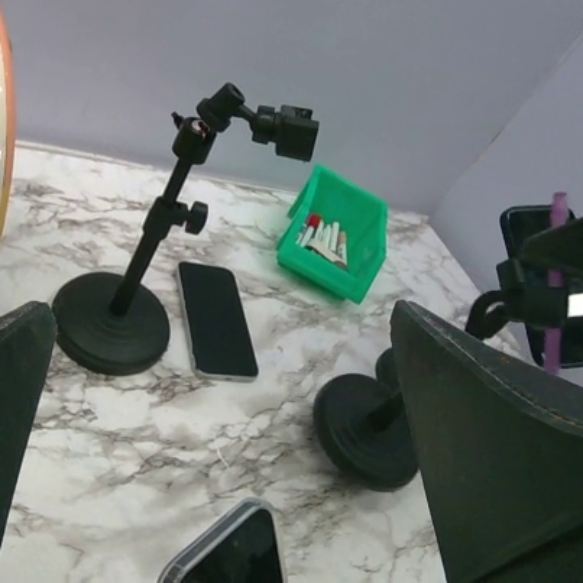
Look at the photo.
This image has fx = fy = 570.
### With pixel columns counted from the left edge, is the stand at [113, 321]'s column minus the centre column negative or positive?
Negative

### If the two vertical halves of the frame changed places, would the part of the stand at [113, 321] be found to the right of the centre line?
Yes

